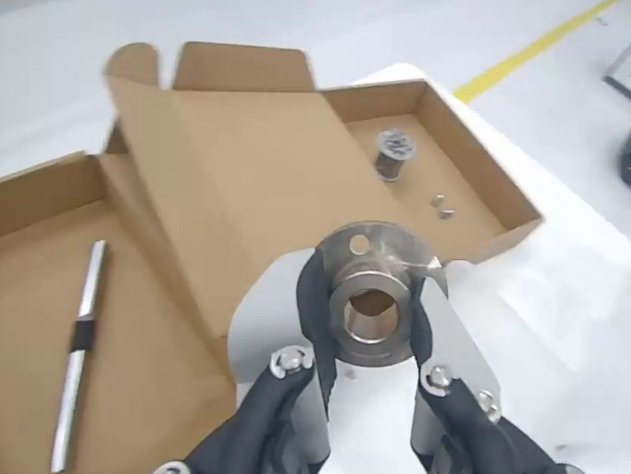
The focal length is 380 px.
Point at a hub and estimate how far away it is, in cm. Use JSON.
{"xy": [392, 152], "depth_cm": 53.4}
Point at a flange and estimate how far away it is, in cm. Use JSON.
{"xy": [376, 247], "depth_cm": 13.3}
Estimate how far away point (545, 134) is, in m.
1.863
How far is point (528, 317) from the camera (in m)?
0.525
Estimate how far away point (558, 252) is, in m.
0.604
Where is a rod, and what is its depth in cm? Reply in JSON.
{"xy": [80, 356], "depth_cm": 35.1}
